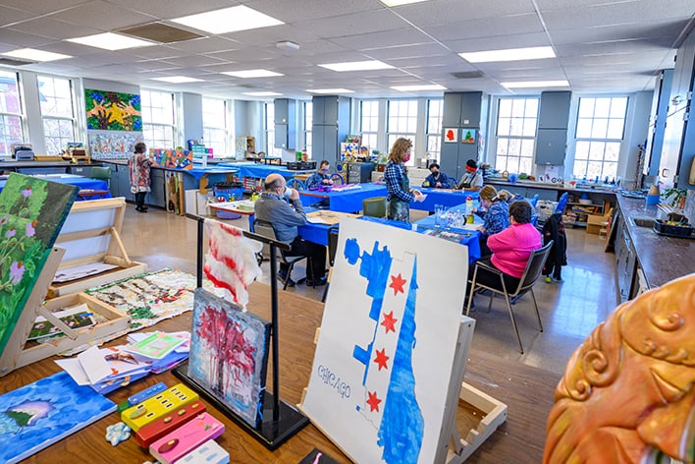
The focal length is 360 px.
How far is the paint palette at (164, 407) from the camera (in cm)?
91.2
